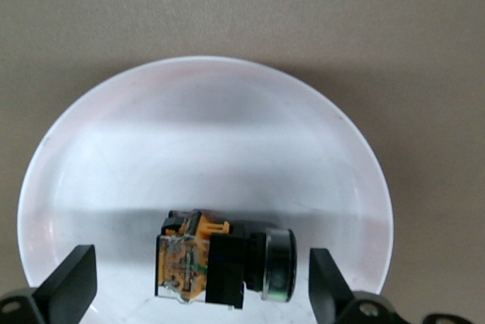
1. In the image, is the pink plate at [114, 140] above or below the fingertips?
Above.
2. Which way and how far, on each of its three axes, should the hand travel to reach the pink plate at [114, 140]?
4.7 centimeters left / 4.9 centimeters up / 2.6 centimeters forward.
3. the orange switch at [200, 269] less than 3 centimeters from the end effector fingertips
Yes.
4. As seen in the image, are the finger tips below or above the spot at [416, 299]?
Above.
